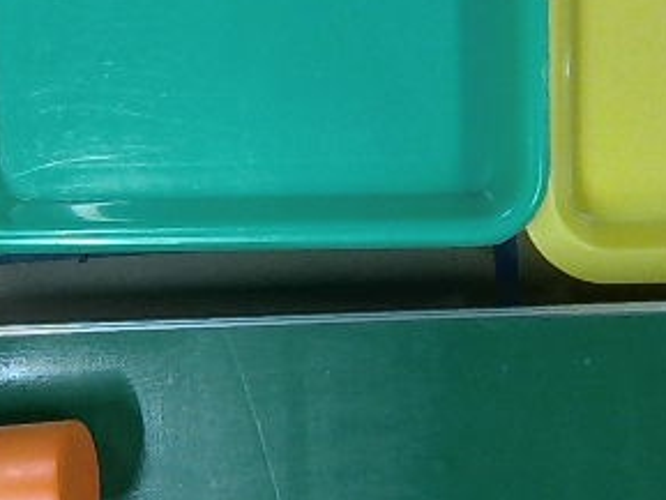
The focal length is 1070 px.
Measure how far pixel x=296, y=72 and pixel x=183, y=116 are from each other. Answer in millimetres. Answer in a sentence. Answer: Pixel x=296, y=72 and pixel x=183, y=116 are 51 millimetres apart.
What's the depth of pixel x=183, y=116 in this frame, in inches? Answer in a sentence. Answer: In this image, the depth of pixel x=183, y=116 is roughly 18.2 inches.
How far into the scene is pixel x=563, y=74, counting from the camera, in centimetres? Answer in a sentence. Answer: The distance between the lens and pixel x=563, y=74 is 44.3 centimetres.
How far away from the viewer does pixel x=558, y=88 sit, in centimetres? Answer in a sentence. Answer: From the lens, pixel x=558, y=88 is about 43.8 centimetres away.
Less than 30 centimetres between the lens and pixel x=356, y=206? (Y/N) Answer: N
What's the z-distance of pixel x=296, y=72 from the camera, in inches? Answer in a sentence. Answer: In this image, the depth of pixel x=296, y=72 is roughly 18.0 inches.
